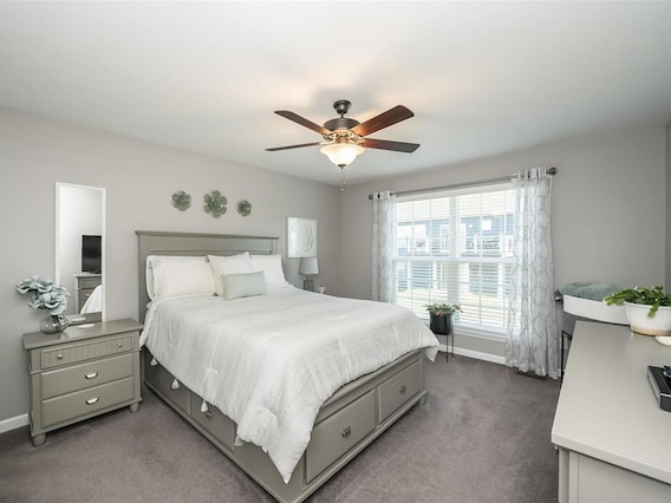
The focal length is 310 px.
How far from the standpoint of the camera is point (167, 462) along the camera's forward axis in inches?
77.9

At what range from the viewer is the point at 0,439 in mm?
2144

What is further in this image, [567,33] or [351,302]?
[351,302]

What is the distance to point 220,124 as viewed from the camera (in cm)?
273

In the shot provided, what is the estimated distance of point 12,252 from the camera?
2.30 meters

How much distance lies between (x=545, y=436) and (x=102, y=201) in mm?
4224

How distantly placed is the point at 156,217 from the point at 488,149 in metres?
3.73

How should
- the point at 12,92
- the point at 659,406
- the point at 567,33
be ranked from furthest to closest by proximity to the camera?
the point at 12,92
the point at 567,33
the point at 659,406

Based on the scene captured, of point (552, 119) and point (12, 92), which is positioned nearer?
point (12, 92)

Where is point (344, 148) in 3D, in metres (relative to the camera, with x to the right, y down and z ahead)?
(0.05, -0.74, 2.20)

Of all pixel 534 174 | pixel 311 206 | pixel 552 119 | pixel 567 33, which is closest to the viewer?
pixel 567 33

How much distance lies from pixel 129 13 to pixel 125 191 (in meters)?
1.95

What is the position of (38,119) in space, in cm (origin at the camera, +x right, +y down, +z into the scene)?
(-249, -110, 243)

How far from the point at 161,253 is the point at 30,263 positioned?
1.02m

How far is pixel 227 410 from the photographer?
1807 mm

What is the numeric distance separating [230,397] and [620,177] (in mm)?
3997

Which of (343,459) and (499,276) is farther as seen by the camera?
(499,276)

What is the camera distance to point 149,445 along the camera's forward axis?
2.13 m

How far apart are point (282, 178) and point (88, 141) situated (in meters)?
2.34

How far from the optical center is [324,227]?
17.0 feet

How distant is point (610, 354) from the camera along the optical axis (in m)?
1.50

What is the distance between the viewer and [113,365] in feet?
7.95

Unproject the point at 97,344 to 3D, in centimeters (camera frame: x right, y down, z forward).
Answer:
(-191, 74, 235)
